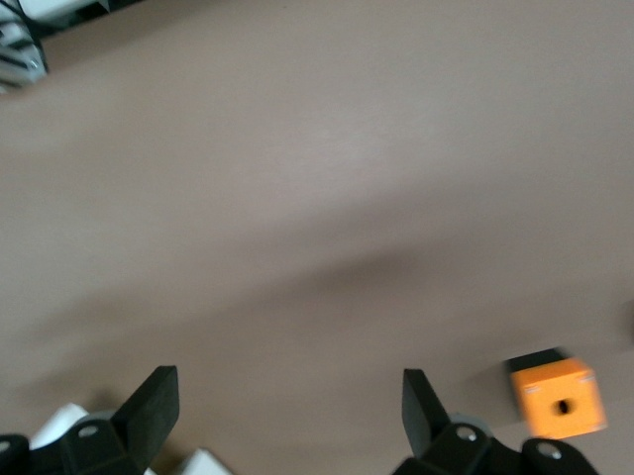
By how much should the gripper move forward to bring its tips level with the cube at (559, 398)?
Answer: 26.2 cm
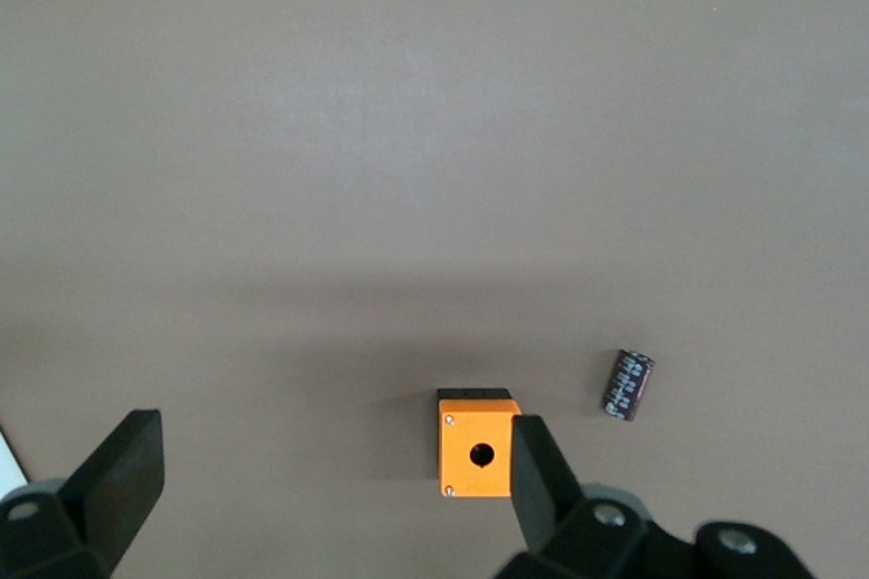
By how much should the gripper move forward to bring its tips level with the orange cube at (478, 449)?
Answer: 34.7 cm
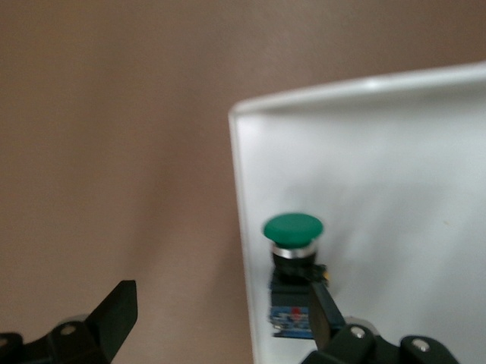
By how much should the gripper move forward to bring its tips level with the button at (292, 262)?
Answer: 1.6 cm
